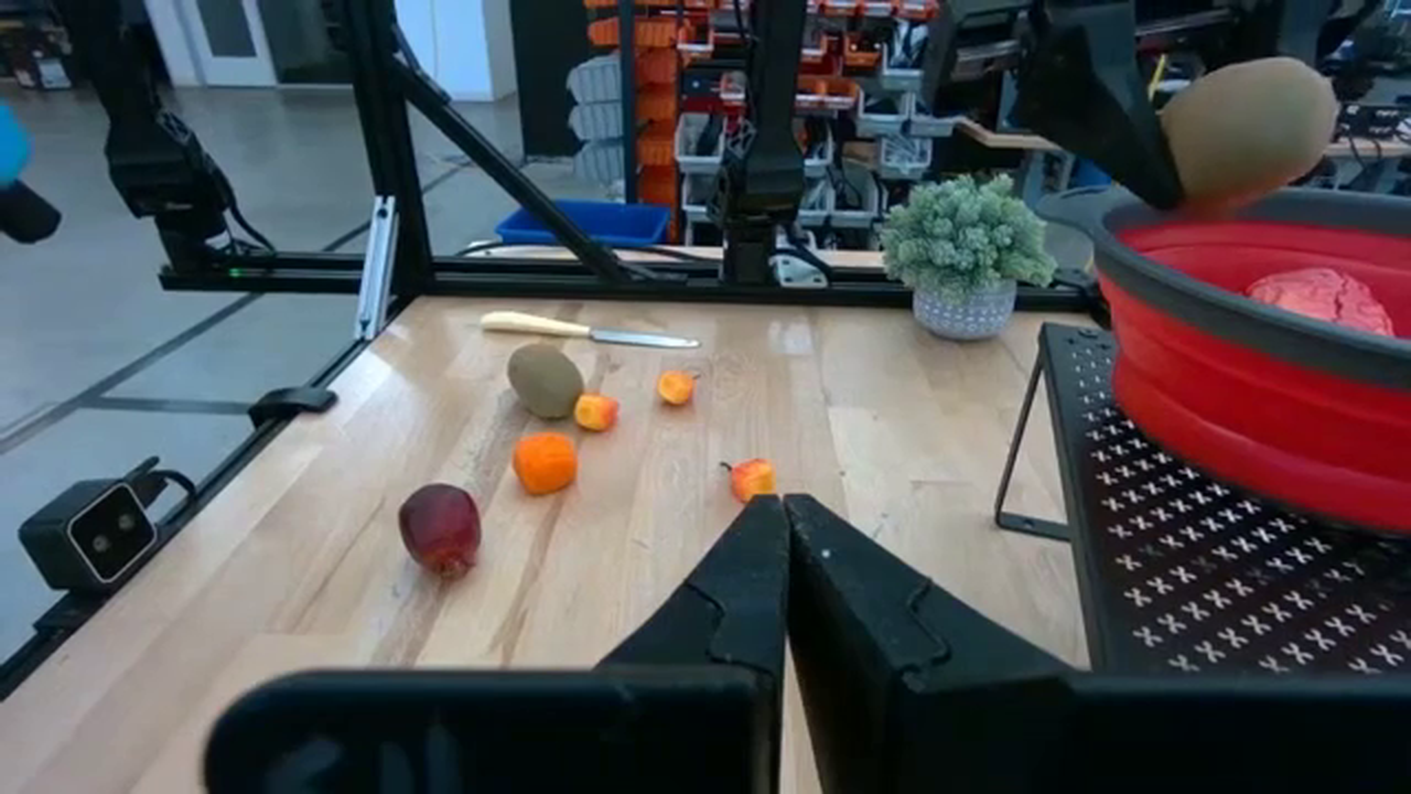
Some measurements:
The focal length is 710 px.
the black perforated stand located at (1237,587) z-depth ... 22.1 centimetres
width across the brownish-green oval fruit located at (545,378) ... 6.5 centimetres
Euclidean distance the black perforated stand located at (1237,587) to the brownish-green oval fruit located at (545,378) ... 44.1 centimetres
